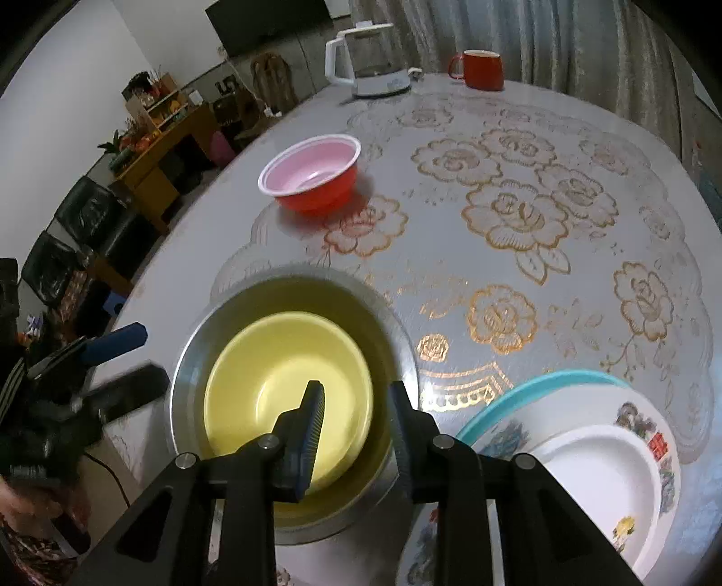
Does the steel bowl @ (199, 342) appear closer to the camera than the teal plate @ (543, 382) in this picture? Reply YES or NO.

NO

What's the distance from my viewpoint to the yellow bowl @ (289, 396)?

~187 millimetres

At what distance from the camera does point (139, 440) appear?

~214 millimetres

Compute the depth of point (364, 386) in camera coordinates.

~150 millimetres

How far are the steel bowl @ (199, 342) and the yellow bowl @ (289, 396) from each other?

~80 millimetres

distance from camera to point (182, 378)?

~174 millimetres

At what distance from the camera does point (211, 341) appear?

~191 millimetres

